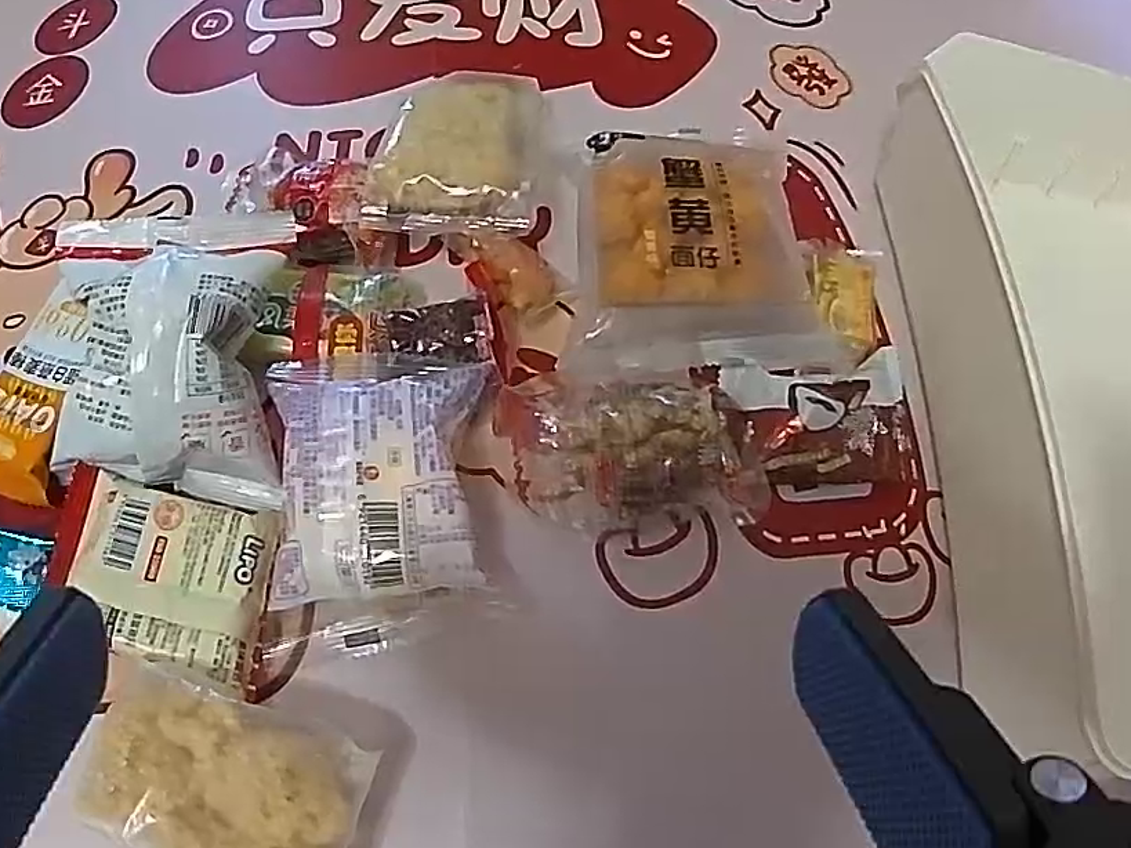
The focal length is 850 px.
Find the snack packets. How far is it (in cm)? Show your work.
Position in the image: (365, 377)
Edges: (284, 486), (456, 470)
Apparent size = √((456 − 284)² + (486 − 470)²) = 173 px
True size ≈ 5.5 cm
Depth = focal length × true size / apparent size = 850 × 5.5 / 173 = 27.0 cm
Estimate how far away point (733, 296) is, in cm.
30.2
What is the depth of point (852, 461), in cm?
28.9
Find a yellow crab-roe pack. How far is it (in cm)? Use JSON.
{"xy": [689, 249], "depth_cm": 30.8}
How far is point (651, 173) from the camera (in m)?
0.32
